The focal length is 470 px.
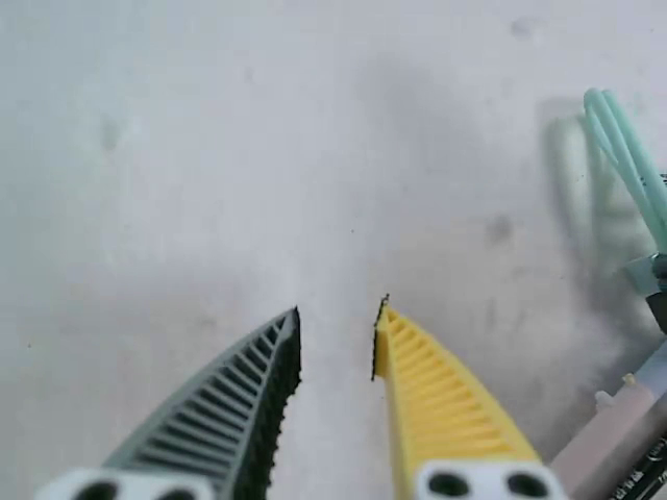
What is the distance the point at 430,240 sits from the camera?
0.681 feet

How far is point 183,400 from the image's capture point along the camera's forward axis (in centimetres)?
9.3

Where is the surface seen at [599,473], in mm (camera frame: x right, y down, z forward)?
(101, 85, 179)

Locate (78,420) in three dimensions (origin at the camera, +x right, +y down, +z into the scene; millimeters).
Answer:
(-99, 66, 184)

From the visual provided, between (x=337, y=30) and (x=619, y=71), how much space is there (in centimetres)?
14.4

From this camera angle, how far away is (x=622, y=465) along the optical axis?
0.179m

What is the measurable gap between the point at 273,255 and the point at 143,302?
57 mm

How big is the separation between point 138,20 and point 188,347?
0.559ft

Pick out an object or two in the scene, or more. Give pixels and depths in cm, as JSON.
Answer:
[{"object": "pale pen barrel", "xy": [616, 444], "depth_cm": 17.2}]

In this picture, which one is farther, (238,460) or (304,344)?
(304,344)

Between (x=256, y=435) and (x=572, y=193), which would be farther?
(x=572, y=193)

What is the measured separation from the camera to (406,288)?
20.1 centimetres

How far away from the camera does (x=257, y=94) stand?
229 mm

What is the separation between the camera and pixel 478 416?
92 millimetres

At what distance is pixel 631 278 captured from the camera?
20.3 cm

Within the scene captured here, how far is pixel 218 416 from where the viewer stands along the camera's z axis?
0.297ft

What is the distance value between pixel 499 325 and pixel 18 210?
0.710ft
